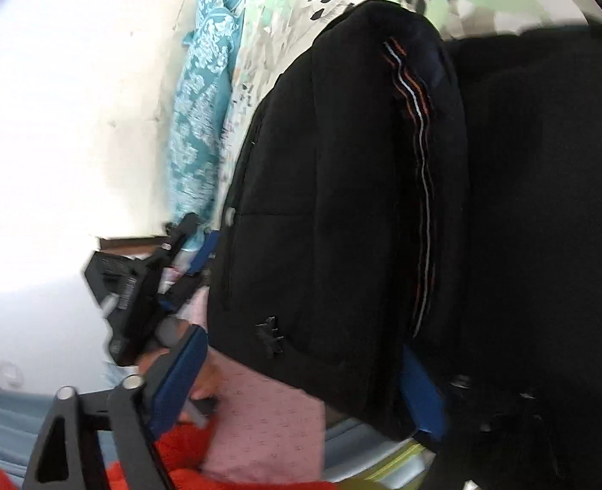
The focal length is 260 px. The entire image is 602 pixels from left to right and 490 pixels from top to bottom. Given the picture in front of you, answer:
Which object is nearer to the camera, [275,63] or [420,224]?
[420,224]

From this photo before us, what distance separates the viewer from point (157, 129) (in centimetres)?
75.7

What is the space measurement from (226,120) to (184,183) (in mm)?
207

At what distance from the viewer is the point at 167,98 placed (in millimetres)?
743

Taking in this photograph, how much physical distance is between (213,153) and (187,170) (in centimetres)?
8.4

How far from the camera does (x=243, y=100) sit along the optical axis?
0.465 metres

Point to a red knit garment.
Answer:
(205, 483)

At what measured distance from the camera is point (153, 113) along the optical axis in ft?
2.421

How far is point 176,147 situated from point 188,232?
588 mm

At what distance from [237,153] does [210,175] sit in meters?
0.200

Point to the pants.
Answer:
(333, 198)

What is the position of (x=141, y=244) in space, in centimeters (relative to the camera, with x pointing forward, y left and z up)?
(86.1, 60.1, 0.7)

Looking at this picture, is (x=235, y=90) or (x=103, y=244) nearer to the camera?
(x=235, y=90)

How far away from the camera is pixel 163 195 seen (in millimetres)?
823

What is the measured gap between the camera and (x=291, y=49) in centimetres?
25.8

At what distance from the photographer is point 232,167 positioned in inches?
21.42

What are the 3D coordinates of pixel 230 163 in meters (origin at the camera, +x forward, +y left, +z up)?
(0.560, 0.158, 0.186)

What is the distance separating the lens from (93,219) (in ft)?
2.539

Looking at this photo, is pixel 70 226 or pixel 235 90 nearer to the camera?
pixel 235 90
